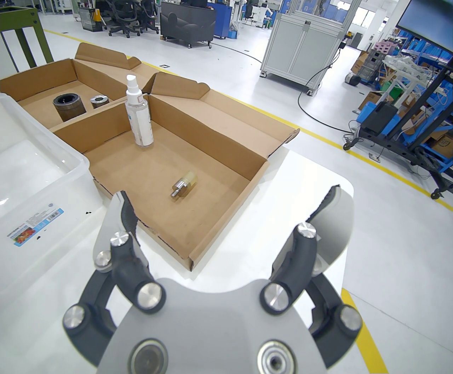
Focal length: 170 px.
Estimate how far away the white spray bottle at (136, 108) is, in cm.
32.9
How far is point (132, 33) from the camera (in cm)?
339.1
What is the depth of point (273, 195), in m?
0.36
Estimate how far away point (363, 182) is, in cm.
141.7
